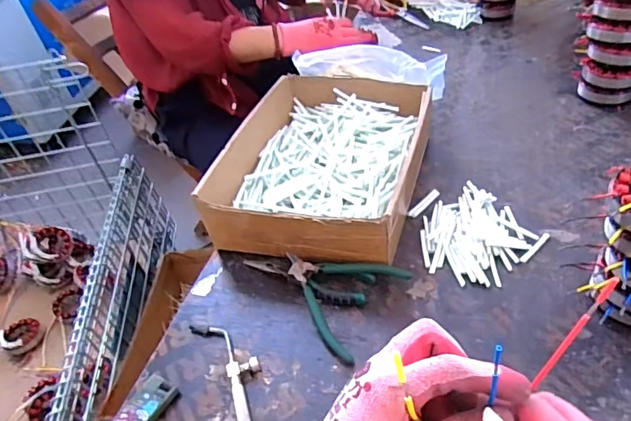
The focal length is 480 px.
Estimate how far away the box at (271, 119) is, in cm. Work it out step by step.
Edge pixels: (197, 185), (416, 184)
Real size: about 30.8 cm
Size in the image = sqrt((416 - 197)^2 + (185 - 184)^2) = 219 px
Depth = focal length * real size / size in the image = 480 * 30.8 / 219 = 67.5 cm
